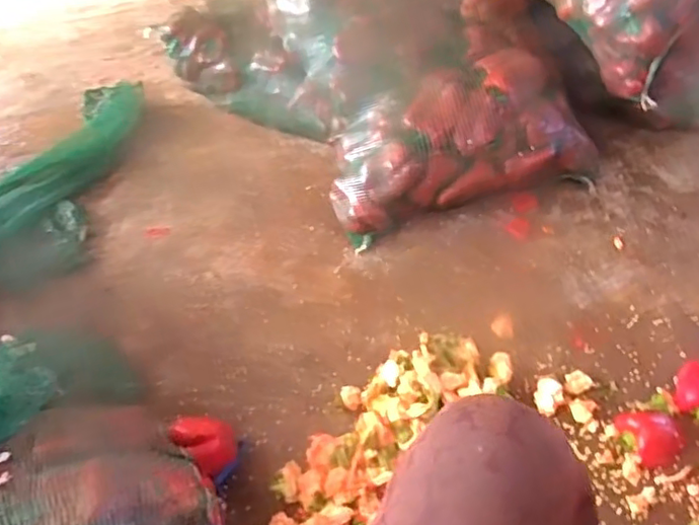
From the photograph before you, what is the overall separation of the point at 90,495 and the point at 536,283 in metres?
0.704

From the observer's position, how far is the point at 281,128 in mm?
1475

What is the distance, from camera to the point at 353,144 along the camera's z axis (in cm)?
115.1

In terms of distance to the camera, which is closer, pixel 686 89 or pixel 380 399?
pixel 380 399

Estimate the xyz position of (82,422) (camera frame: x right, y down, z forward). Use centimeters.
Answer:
(-32.5, 19.3, 79.6)

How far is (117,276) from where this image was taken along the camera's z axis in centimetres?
120.8

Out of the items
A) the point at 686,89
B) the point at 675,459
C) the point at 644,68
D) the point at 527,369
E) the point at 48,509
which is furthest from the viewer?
the point at 686,89

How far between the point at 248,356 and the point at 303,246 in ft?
0.823

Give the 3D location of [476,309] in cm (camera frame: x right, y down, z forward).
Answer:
(21.5, 7.7, 100.0)

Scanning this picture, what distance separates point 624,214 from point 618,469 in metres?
0.524

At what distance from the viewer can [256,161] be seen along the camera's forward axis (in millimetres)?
1417

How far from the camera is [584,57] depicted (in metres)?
1.296

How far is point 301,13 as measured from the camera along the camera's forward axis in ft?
4.102

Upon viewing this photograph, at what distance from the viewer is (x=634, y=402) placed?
0.835 metres

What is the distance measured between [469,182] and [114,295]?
69.0cm

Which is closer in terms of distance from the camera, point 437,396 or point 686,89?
point 437,396

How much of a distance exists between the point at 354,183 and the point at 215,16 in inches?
25.90

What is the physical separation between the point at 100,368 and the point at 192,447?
201mm

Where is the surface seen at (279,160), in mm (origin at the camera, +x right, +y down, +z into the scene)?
(-161, -241, 1413)

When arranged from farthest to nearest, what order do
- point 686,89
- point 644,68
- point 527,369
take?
point 686,89 → point 644,68 → point 527,369

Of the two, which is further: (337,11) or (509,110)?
(337,11)

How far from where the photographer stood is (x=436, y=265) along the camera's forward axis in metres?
1.096

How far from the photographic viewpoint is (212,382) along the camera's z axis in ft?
3.391
